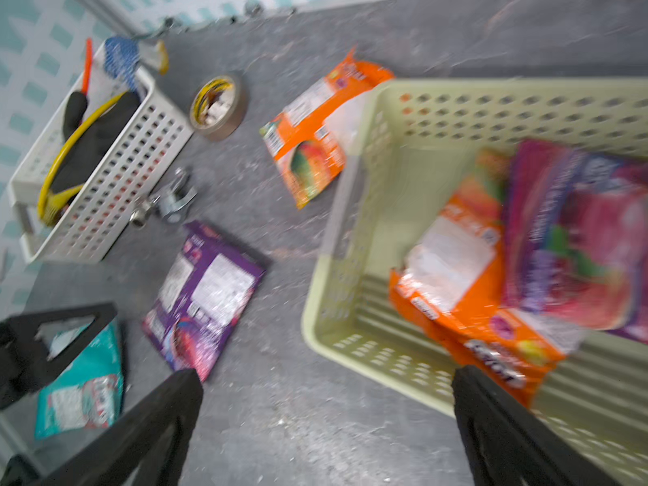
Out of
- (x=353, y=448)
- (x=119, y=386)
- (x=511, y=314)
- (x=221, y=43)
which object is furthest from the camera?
(x=221, y=43)

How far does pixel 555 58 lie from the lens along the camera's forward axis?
0.255m

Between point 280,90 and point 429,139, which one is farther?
point 280,90

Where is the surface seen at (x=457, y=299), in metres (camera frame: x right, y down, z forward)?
(0.104, 0.041, 0.212)

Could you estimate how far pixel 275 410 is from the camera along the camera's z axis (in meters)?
0.290

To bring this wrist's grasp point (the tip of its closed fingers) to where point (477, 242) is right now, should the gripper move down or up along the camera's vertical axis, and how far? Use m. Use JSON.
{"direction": "up", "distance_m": 0.049}

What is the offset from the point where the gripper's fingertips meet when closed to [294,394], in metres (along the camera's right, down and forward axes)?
(-0.032, 0.098, 0.190)

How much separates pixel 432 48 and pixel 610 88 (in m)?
0.195

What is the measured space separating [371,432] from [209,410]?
191 millimetres

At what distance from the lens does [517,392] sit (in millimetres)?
199

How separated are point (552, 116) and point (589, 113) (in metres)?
0.020

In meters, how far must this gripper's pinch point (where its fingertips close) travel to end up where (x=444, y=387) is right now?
0.130

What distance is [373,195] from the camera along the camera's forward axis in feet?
0.854

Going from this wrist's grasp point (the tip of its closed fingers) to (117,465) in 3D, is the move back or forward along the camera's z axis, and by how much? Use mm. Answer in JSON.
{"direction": "back", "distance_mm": 35}

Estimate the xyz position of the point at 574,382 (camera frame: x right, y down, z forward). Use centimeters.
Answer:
(18.7, 9.7, 20.4)

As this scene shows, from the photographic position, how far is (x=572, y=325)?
0.190 metres

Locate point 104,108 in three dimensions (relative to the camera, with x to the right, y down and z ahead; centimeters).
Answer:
(-33.2, -19.0, 40.9)

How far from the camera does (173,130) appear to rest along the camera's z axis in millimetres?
409

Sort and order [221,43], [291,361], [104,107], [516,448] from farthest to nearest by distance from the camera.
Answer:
1. [221,43]
2. [104,107]
3. [291,361]
4. [516,448]

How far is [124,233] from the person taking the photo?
450 millimetres

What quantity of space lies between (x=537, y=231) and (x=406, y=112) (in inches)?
5.41

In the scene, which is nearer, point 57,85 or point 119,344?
point 119,344

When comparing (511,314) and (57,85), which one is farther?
(57,85)

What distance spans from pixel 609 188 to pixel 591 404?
145 mm

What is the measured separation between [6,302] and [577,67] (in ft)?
3.085

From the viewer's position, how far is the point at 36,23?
0.498 meters

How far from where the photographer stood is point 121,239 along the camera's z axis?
451 mm
